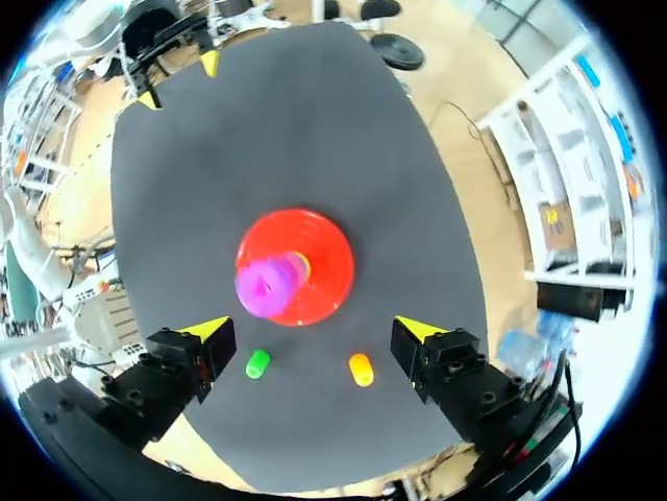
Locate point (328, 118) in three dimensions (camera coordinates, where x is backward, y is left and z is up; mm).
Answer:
(-334, -14, 214)

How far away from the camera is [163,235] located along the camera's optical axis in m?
0.33

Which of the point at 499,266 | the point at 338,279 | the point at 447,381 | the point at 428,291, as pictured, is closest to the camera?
the point at 447,381

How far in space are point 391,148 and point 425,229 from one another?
144 millimetres

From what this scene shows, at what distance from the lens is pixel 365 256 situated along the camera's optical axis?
12.85 inches

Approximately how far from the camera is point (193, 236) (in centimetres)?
32.9

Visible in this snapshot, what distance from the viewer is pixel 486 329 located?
1.040ft

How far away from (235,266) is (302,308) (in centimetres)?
12.5

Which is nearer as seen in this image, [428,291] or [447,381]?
[447,381]

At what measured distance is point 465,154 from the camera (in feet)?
3.54

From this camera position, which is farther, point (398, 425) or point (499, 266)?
point (499, 266)

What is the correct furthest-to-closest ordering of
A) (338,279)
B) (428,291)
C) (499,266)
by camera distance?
(499,266) > (428,291) > (338,279)

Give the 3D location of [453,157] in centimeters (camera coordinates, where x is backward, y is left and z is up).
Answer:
(-108.2, -80.2, 52.4)

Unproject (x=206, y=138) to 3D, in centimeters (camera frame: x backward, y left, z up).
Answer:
(-33.5, 21.1, 19.5)

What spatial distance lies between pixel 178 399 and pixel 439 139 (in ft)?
4.79

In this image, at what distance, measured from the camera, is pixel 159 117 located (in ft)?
1.11

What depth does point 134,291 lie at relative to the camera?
0.33 m

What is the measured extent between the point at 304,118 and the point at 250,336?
1.229 feet

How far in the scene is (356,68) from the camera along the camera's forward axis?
13.22 inches

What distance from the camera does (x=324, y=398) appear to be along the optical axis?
12.40 inches

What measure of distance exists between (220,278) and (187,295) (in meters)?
0.08

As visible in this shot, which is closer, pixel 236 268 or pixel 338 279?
pixel 338 279

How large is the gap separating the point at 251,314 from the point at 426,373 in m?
0.30
